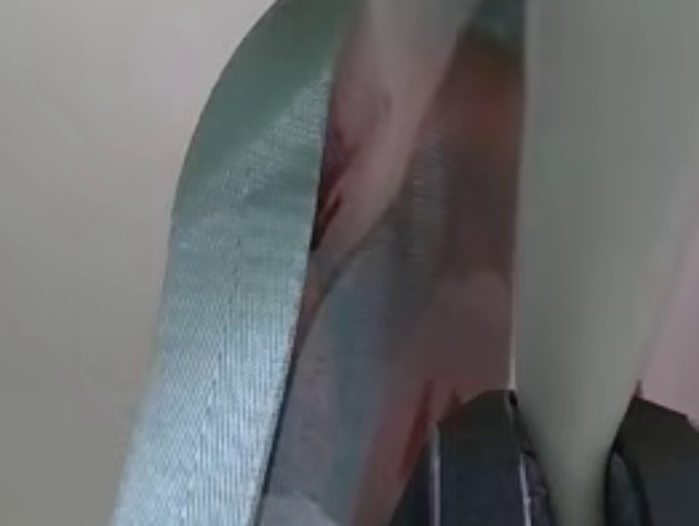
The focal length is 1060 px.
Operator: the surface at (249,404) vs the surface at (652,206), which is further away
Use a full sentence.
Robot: Of the surface at (249,404) and the surface at (652,206), the more distant from the viewpoint is the surface at (249,404).
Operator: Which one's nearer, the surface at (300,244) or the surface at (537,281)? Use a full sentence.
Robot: Between the surface at (300,244) and the surface at (537,281), the lens is nearest to the surface at (537,281).
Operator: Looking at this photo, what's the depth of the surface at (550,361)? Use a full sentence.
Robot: The estimated depth of the surface at (550,361) from the camera is 7.9 cm.
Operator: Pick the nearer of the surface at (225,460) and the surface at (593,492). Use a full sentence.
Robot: Out of the surface at (225,460) and the surface at (593,492), closest to the camera is the surface at (593,492).
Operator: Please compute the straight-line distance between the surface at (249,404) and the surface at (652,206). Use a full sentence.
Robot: The segment joining the surface at (249,404) and the surface at (652,206) has a length of 5.5 cm.
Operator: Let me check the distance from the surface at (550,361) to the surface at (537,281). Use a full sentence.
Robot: In the real scene, the surface at (550,361) and the surface at (537,281) are separated by 0.6 cm, point to point.
